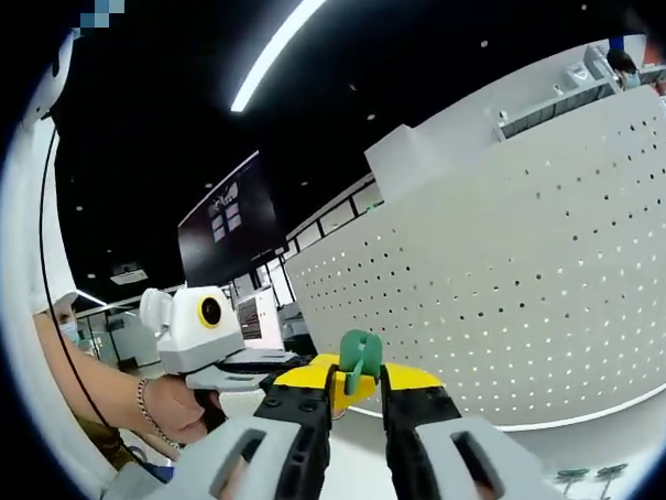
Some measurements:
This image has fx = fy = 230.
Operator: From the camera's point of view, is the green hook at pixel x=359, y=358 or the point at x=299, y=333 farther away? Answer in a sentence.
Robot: I'd go with the point at x=299, y=333.
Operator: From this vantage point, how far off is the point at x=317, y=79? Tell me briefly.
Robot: Roughly 1904 millimeters from the viewpoint.
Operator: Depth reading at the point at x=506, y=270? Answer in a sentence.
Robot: It's 192 millimeters away.
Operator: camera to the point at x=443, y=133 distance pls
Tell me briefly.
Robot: 2323 millimeters, roughly.
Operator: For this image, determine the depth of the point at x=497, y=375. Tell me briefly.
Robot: Somewhere near 205 millimeters.
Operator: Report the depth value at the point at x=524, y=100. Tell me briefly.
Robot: Depth: 1455 millimeters.
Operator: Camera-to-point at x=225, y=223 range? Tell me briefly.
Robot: Approximately 758 millimeters.
